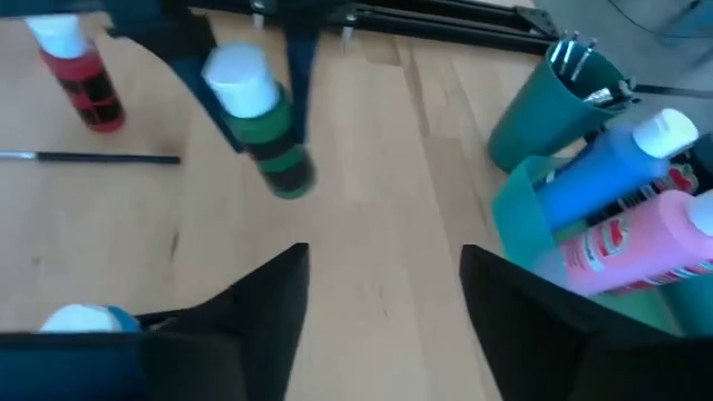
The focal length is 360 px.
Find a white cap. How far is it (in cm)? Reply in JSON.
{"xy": [238, 77], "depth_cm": 15.3}
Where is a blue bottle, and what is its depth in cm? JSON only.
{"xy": [622, 160], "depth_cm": 25.6}
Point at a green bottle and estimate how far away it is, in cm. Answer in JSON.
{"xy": [253, 98], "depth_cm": 15.9}
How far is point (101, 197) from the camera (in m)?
0.285
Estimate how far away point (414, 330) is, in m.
0.298
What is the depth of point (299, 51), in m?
0.169
